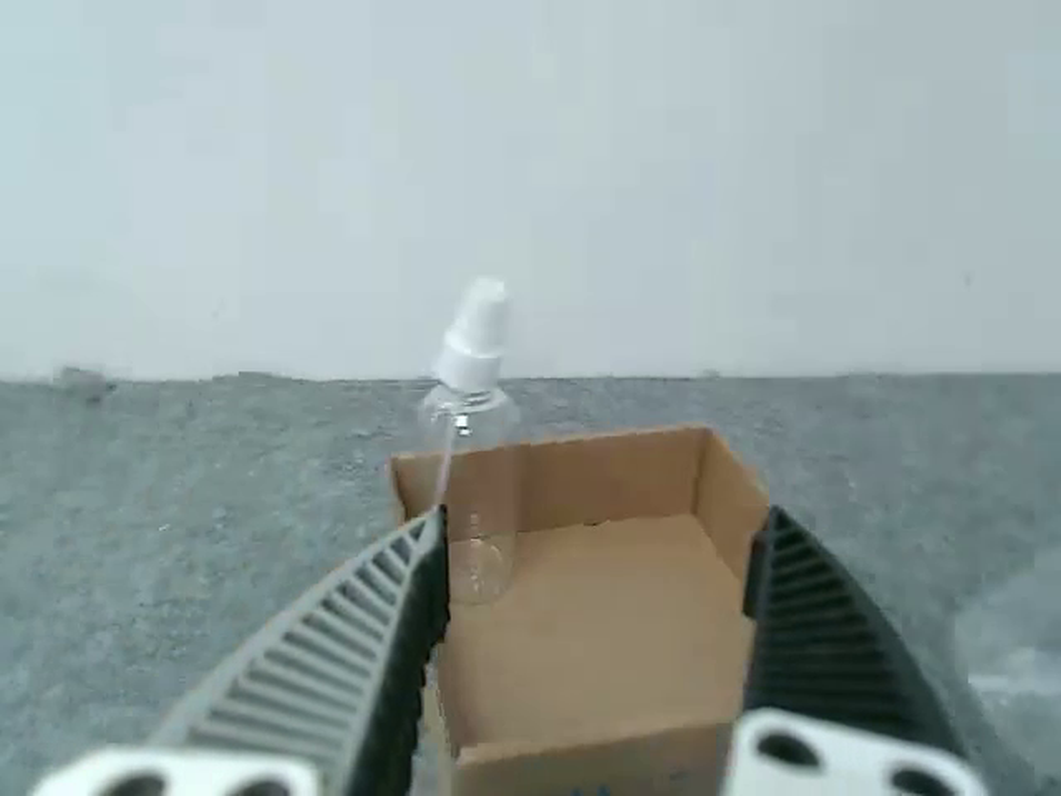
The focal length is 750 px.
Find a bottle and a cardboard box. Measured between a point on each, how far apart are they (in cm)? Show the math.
Bottle: pixel (466, 415), depth ≈ 29.1 cm
Cardboard box: pixel (591, 684), depth ≈ 29.7 cm
Gap across the image ≈ 11.7 cm
Depth gap = 29.7 − 29.1 = 0.6 cm
Distance = √(gap across the image² + depth gap²) = √(11.7² + 0.6²) = 11.7 cm
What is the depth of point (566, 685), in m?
0.30
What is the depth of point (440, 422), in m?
0.29
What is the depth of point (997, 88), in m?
0.45
